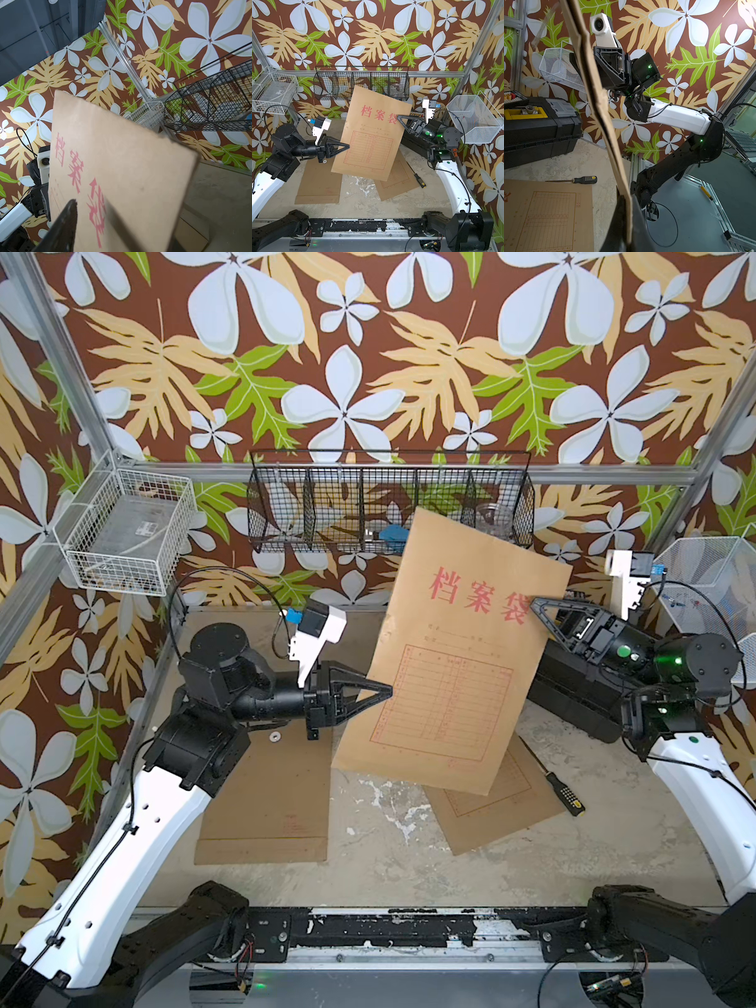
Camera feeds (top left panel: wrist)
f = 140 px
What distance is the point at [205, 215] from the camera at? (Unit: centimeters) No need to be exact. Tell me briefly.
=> Roughly 57 cm from the viewpoint.
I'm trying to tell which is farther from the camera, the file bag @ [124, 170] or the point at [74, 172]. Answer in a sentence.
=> The point at [74, 172], it's more distant.
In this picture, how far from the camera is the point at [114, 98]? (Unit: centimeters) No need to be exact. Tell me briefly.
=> 87 cm.
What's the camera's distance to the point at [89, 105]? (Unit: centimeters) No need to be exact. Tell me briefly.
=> Estimated at 10 cm.
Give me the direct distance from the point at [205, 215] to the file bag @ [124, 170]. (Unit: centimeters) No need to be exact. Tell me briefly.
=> Somewhere around 64 cm.
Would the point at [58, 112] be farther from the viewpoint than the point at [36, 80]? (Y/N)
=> N.
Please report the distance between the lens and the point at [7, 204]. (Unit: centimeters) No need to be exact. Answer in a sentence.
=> It's 65 cm away.
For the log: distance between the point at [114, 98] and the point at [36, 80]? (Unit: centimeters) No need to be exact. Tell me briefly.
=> Estimated: 44 cm.
